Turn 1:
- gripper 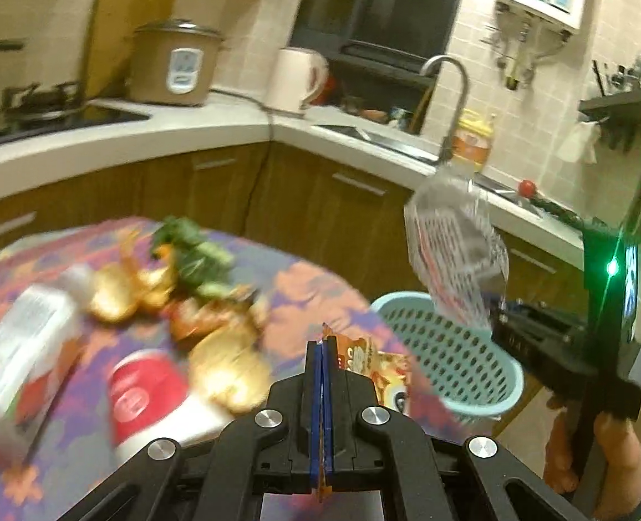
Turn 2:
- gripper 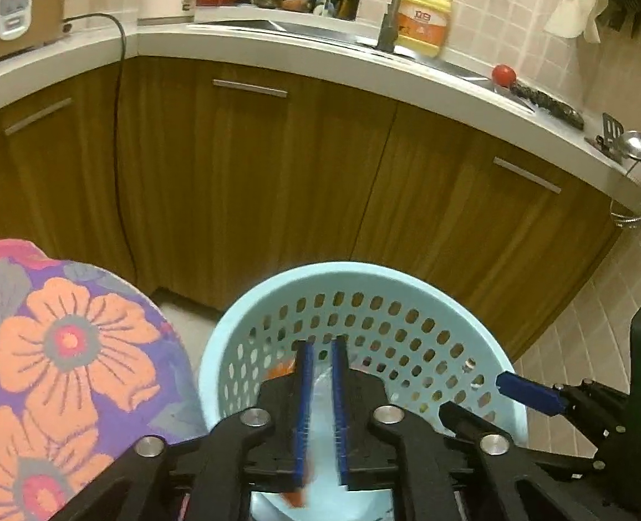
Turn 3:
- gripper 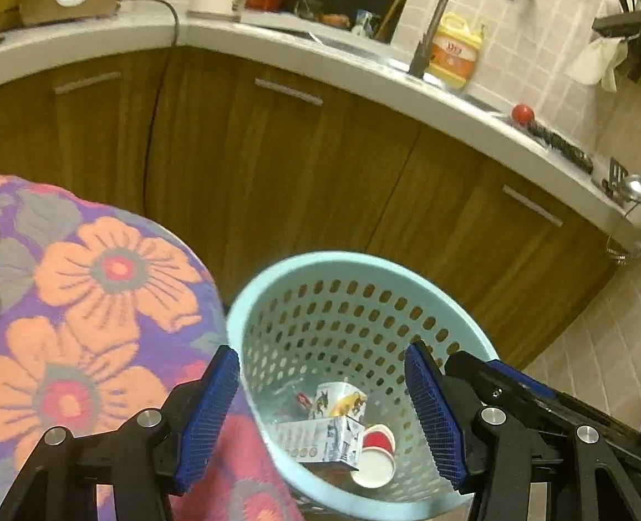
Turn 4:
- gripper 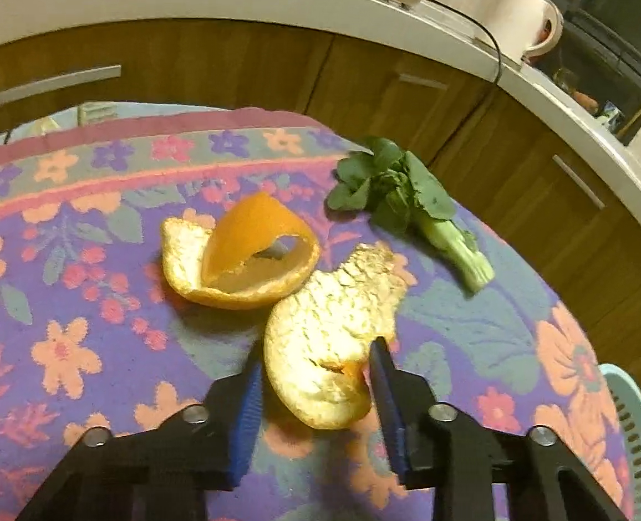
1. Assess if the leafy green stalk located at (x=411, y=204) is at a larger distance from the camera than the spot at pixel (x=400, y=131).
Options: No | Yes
No
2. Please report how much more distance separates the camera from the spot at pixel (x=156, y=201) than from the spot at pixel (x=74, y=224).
2.5 centimeters
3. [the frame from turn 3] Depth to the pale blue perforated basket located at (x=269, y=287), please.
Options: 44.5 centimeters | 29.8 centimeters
29.8 centimeters
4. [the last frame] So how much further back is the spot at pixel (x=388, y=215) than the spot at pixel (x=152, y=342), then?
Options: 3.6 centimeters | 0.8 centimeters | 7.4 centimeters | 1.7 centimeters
7.4 centimeters
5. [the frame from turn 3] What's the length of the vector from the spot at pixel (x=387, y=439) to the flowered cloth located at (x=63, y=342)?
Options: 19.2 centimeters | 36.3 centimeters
36.3 centimeters
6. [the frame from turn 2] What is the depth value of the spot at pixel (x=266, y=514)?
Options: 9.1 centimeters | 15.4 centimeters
15.4 centimeters
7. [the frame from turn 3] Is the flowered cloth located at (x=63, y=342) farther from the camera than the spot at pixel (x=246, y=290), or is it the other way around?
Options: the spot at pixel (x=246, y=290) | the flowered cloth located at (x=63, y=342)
the spot at pixel (x=246, y=290)
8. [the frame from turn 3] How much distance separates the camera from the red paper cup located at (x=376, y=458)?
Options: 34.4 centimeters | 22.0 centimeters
34.4 centimeters
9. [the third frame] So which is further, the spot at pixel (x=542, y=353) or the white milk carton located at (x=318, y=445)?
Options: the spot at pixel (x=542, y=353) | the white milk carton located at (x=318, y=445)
the spot at pixel (x=542, y=353)
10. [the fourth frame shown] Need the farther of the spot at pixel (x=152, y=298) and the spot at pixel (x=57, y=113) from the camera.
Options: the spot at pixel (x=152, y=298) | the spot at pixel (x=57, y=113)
the spot at pixel (x=57, y=113)
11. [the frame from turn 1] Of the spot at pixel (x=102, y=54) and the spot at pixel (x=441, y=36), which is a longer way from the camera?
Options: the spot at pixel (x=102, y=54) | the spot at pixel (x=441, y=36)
the spot at pixel (x=441, y=36)
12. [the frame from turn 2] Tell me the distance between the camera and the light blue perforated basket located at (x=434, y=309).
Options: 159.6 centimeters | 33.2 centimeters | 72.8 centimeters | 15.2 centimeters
33.2 centimeters
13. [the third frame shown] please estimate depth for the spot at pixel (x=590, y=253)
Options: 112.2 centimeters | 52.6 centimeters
52.6 centimeters
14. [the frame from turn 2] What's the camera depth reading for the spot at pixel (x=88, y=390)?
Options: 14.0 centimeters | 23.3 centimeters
14.0 centimeters
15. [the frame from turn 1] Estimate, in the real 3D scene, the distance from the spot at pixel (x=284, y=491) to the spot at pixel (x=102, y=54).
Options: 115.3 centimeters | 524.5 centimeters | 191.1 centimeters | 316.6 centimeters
115.3 centimeters
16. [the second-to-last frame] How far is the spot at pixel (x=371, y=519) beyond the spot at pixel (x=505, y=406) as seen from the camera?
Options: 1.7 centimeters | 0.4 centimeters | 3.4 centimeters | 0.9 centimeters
3.4 centimeters
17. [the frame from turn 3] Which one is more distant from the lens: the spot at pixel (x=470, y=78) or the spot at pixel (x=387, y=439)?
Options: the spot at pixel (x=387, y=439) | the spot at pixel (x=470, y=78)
the spot at pixel (x=470, y=78)
